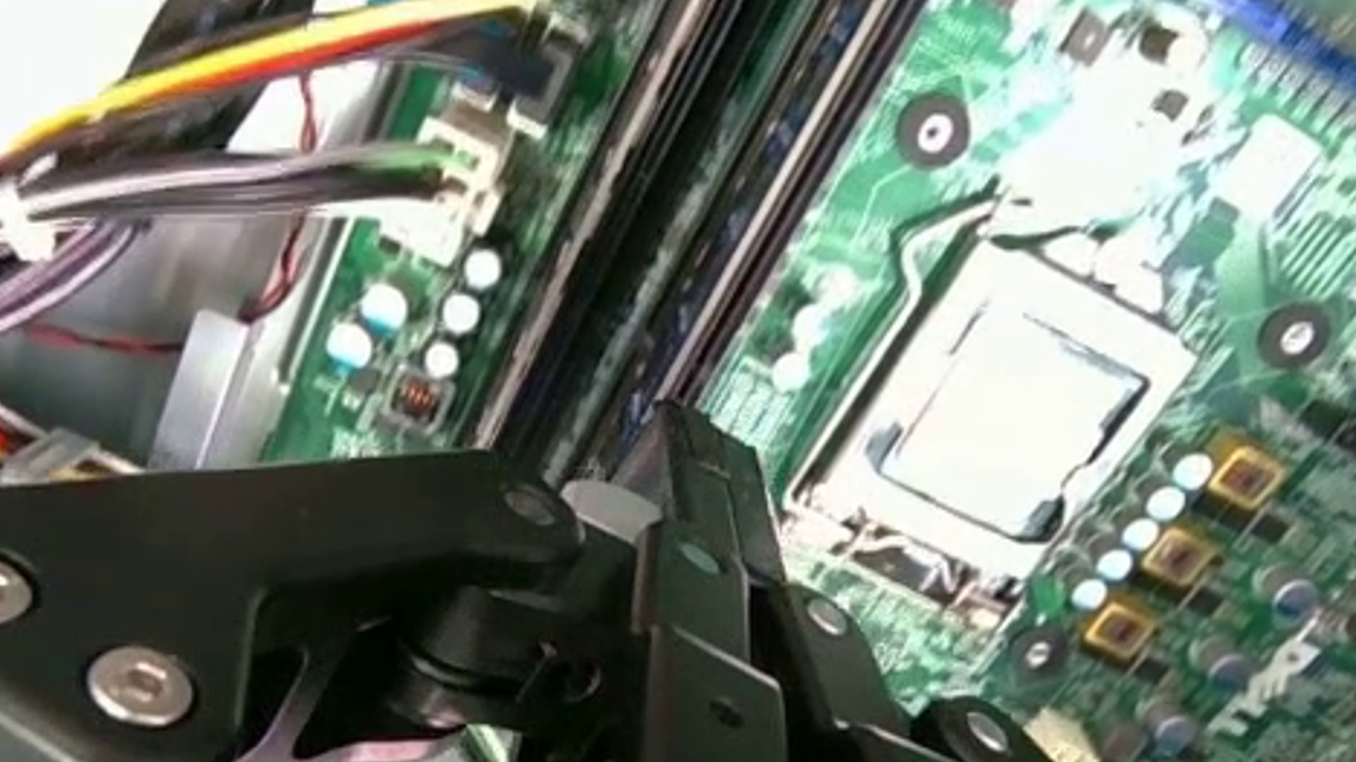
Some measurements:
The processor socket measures 0.047 m across.
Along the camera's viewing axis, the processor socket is 0.202 m out.
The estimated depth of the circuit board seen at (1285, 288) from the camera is 0.195 m.
